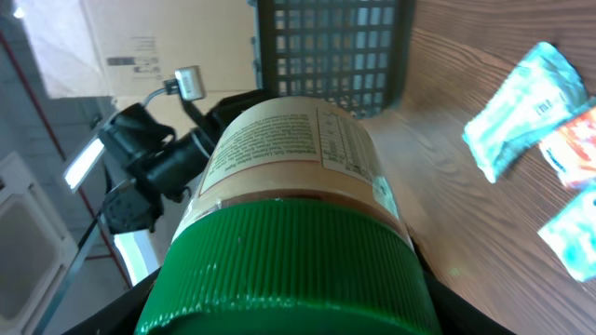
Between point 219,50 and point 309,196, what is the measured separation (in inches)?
33.07

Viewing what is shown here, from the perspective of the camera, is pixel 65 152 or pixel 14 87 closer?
pixel 14 87

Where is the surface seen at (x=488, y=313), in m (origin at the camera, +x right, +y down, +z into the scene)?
(0.253, 0.193, 0.392)

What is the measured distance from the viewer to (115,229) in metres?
0.408

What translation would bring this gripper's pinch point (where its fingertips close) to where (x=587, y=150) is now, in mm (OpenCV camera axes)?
(226, -47, 137)

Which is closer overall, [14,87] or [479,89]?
[479,89]

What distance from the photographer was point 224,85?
0.855 metres

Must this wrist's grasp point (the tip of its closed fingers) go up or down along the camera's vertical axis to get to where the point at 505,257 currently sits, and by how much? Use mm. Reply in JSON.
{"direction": "down", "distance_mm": 74}

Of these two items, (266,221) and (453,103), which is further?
(453,103)

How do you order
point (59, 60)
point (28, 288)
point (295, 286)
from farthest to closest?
1. point (28, 288)
2. point (59, 60)
3. point (295, 286)

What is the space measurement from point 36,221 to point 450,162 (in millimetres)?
2606

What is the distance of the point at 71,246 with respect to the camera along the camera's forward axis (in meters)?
2.326

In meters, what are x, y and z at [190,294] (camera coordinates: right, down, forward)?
(-0.019, 0.024, 0.055)

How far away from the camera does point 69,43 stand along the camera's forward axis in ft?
2.490

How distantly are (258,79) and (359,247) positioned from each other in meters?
0.478

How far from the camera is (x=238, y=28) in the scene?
2.627 feet

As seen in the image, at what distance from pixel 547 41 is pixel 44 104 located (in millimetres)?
3494

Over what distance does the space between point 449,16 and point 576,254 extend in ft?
1.117

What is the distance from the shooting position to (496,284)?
0.374 metres

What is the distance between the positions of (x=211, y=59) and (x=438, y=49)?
58.6 centimetres

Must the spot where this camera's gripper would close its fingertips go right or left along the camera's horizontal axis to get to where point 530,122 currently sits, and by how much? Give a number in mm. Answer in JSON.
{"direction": "right", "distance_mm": 222}

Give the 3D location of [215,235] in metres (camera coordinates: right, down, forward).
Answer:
(-0.017, 0.015, 0.064)

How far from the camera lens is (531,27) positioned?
11.94 inches

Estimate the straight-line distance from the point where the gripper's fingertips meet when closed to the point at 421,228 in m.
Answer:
0.519

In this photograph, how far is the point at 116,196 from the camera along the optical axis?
1.306 feet

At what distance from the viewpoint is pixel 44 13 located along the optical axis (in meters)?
0.726

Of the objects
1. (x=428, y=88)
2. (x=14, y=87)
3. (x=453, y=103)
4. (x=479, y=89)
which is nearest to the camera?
(x=479, y=89)
